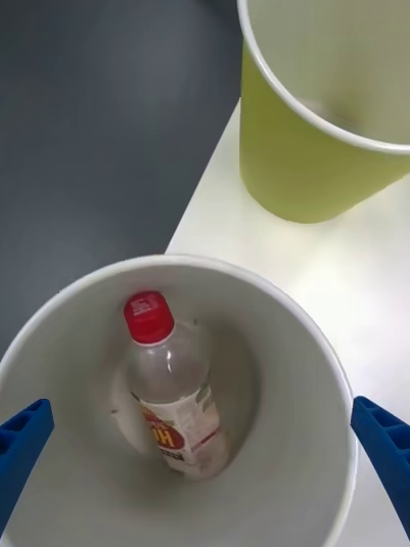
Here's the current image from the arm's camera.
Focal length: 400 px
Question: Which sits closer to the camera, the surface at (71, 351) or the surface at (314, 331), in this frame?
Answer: surface at (314, 331)

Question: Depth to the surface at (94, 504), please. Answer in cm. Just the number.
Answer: 28.4

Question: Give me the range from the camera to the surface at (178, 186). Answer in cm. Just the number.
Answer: 127.9

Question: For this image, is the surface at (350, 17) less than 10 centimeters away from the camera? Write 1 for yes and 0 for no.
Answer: 0

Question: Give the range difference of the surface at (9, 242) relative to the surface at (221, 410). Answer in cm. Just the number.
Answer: 79.7

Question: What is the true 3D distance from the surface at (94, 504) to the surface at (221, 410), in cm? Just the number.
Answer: 17.5

